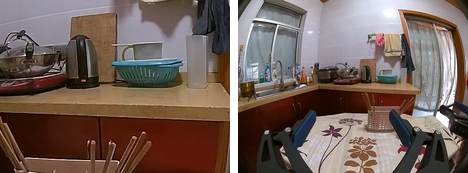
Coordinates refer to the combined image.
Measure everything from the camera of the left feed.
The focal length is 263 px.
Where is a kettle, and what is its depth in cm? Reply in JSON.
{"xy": [82, 61], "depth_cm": 109.3}
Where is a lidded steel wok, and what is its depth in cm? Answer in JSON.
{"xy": [28, 63], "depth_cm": 108.8}
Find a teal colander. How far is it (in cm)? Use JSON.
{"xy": [147, 72], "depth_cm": 101.7}
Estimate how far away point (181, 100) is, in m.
0.772
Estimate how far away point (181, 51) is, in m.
1.200
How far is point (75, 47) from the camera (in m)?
1.098
